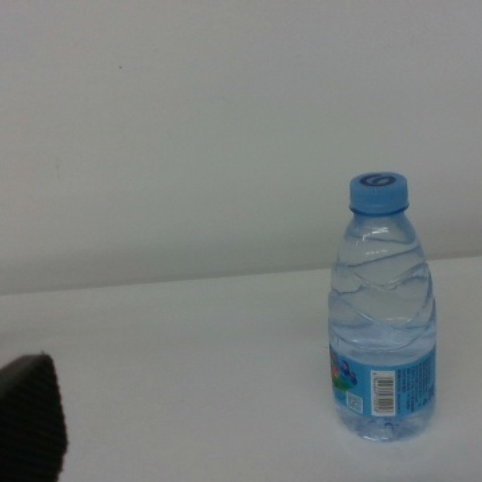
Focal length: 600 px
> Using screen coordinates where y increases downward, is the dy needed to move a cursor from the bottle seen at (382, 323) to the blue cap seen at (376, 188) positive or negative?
Negative.
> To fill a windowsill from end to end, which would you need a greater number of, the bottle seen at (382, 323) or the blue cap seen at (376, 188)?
The blue cap.
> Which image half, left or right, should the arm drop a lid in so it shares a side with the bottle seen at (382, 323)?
Right.
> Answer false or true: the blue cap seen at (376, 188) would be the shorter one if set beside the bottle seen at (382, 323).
True.
